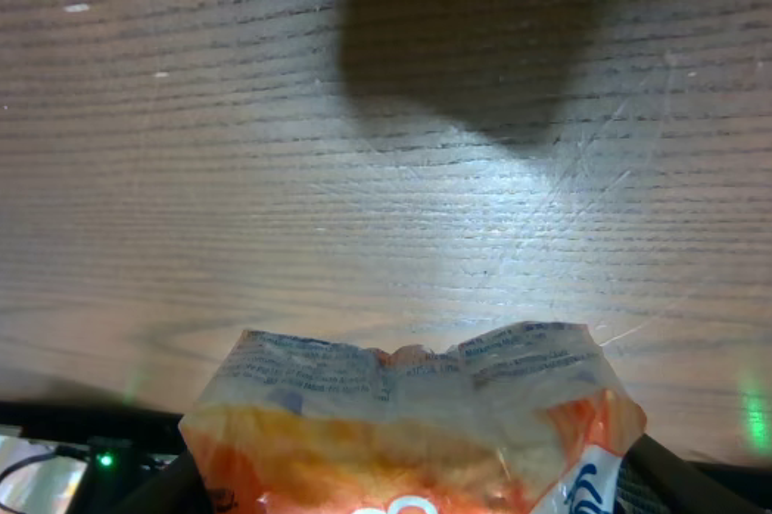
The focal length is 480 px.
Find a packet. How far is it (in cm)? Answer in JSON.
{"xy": [348, 436], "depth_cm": 6.4}
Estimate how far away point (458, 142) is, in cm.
10.8
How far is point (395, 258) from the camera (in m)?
0.15
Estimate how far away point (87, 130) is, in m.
0.12
